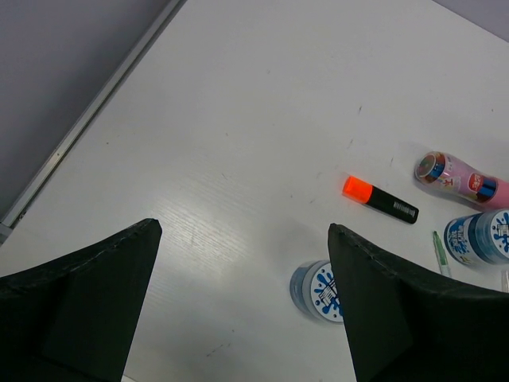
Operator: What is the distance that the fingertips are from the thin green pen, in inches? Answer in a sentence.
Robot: I estimate 14.4 inches.
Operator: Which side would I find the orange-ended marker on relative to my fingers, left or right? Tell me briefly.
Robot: Right, that's it.
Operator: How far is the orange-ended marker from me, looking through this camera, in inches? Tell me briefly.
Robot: 15.7 inches from the camera.
